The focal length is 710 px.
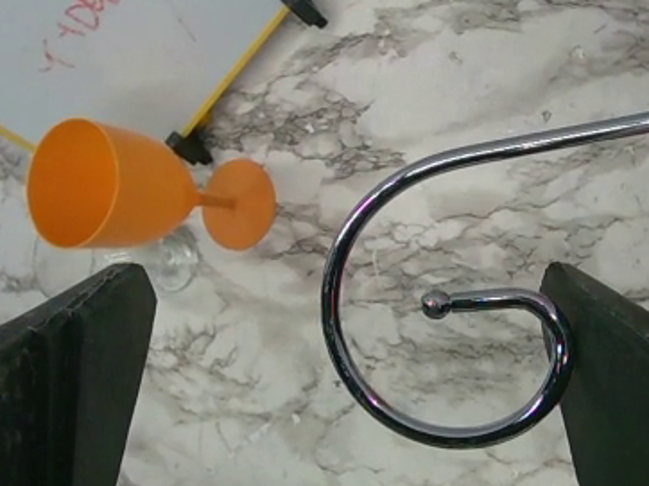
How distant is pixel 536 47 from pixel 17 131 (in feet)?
1.332

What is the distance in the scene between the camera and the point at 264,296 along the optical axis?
0.569m

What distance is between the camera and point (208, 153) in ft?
1.969

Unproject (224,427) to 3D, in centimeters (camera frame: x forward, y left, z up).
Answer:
(58.5, 7.9, -14.8)

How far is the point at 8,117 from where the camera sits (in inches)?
22.14

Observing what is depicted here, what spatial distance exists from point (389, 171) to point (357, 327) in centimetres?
11.7

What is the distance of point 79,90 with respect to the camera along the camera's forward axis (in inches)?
21.87

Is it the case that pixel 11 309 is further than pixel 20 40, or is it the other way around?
pixel 11 309

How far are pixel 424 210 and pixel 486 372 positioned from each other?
0.388 feet

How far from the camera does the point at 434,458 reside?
48.8cm

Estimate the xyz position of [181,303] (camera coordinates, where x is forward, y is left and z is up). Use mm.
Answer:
(614, 121, -51)

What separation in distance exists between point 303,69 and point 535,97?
191 millimetres

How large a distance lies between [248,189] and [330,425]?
19.6cm

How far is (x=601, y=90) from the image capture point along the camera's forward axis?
1.424 ft

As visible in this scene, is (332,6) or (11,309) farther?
(11,309)

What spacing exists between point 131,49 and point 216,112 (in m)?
0.091

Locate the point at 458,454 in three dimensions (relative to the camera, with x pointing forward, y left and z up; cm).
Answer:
(47.9, -9.0, -14.2)

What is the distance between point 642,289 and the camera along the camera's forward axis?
41.9cm

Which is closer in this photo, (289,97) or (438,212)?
(438,212)

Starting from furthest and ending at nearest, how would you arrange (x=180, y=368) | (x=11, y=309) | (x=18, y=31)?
(x=11, y=309) → (x=180, y=368) → (x=18, y=31)

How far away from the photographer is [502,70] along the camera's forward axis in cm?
46.9

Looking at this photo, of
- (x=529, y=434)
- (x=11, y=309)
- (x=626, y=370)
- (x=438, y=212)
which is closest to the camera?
(x=626, y=370)

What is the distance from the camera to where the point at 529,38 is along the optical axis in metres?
0.459
